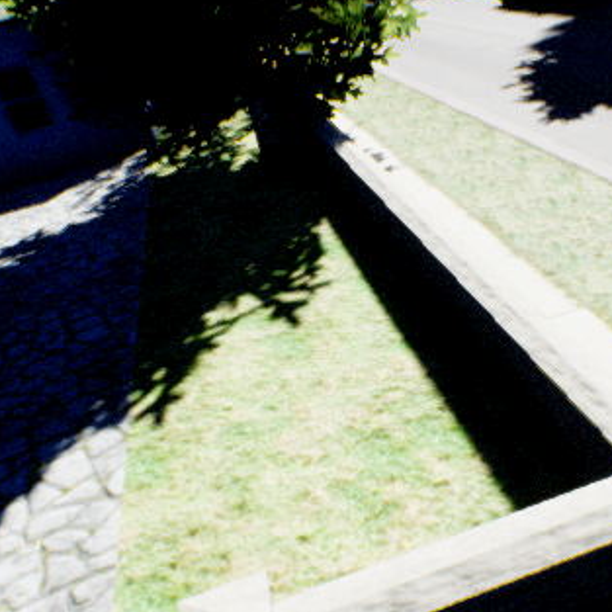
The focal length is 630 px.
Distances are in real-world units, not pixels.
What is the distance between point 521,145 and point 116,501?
815cm

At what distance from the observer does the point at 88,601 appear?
458 centimetres

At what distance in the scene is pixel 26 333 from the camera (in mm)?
8577

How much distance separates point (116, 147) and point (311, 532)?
547 inches

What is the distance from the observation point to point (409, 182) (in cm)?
978

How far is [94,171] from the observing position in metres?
15.4

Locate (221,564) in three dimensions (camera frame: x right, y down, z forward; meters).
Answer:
(-0.58, 1.84, 4.55)

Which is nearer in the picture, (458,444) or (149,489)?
(458,444)

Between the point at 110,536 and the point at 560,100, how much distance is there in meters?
11.2

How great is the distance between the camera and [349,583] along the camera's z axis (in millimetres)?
3201

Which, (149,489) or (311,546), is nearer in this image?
(311,546)

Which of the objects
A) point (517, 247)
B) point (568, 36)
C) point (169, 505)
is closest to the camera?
point (169, 505)

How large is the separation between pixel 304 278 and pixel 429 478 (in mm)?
3835

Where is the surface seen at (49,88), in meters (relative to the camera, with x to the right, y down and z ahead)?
(-6.01, -5.17, 15.44)

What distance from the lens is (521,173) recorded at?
9066mm

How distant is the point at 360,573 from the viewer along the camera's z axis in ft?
10.7

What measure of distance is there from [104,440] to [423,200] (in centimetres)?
545

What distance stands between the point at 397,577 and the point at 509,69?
14681 millimetres

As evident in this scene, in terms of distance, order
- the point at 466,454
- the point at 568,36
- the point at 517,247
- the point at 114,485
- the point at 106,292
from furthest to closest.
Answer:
the point at 568,36, the point at 106,292, the point at 517,247, the point at 114,485, the point at 466,454

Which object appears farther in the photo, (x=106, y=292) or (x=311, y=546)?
(x=106, y=292)

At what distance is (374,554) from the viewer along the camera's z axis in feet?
14.0

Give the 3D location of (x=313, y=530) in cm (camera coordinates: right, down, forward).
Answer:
(8, 164, 458)

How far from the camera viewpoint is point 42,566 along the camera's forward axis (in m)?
4.98
